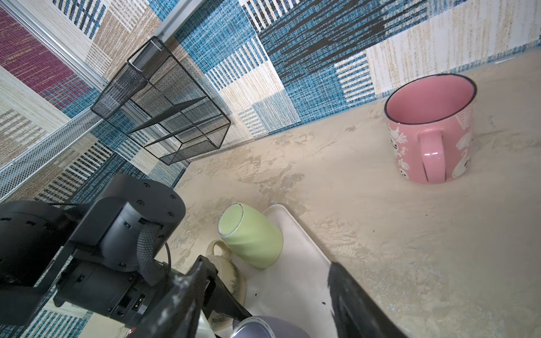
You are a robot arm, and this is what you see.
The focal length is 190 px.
Input: What's the horizontal offset of the pink mug located at (430, 129) from the tool tip in this view, in centimeters? Just the number. Positive means right.
Output: 19
Input: How much reach is still needed along the approach axis to get level with the pink mug located at (430, 129), in centimeters? Just the number.
Output: 14
